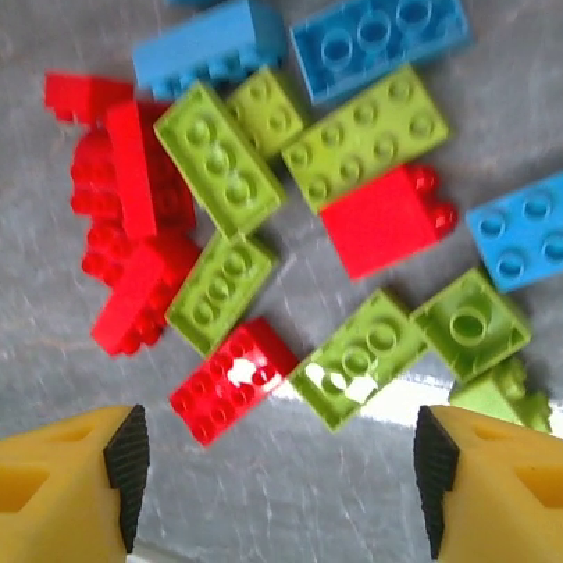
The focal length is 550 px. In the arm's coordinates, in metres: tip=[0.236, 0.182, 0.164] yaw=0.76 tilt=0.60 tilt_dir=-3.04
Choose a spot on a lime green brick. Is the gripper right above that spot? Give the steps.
Lime green brick: at (391, 124)
Spot straight below the gripper: (444, 284)
Error right in the picture ≈ -0.021 m
Error up in the picture ≈ 0.062 m
Picture right, in the arm's axes = (cos(yaw), sin(yaw)) = (cos(0.76), sin(0.76)) = (0.725, 0.689)
Picture up, in the arm's axes = (-sin(yaw), cos(yaw)) = (-0.689, 0.725)
Move = error right × picture right + error up × picture up = -0.021 × (0.725, 0.689) + 0.062 × (-0.689, 0.725) = (-0.058, 0.030) m
Goal = tip + move = (0.236, 0.182) + (-0.058, 0.030) = (0.178, 0.212) m
Distance to move = √((-0.058)² + 0.030²) = 0.065 m
Lined up (within 0.02 m)? 0.065 ≥ 0.02, so no
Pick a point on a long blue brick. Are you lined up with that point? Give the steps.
Long blue brick: at (237, 38)
Spot straight below the gripper: (444, 284)
Error right in the picture ≈ -0.082 m
Error up in the picture ≈ 0.099 m
Picture right, in the arm's axes = (cos(yaw), sin(yaw)) = (cos(0.76), sin(0.76)) = (0.725, 0.689)
Picture up, in the arm's axes = (-sin(yaw), cos(yaw)) = (-0.689, 0.725)
Move = error right × picture right + error up × picture up = -0.082 × (0.725, 0.689) + 0.099 × (-0.689, 0.725) = (-0.128, 0.015) m
Goal = tip + move = (0.236, 0.182) + (-0.128, 0.015) = (0.108, 0.197) m
Distance to move = √((-0.128)² + 0.015²) = 0.129 m
Lined up (within 0.02 m)? 0.129 ≥ 0.02, so no
